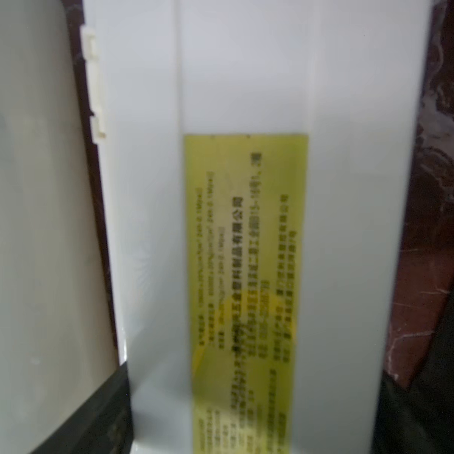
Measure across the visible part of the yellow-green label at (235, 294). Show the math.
True size ≈ 2.8 cm
Endpoints: (189, 294), (297, 294)
Size in pixels = 297 - 189 = 108 px
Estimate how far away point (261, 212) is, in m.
0.060
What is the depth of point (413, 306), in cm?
13.6
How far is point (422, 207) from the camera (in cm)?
12.5
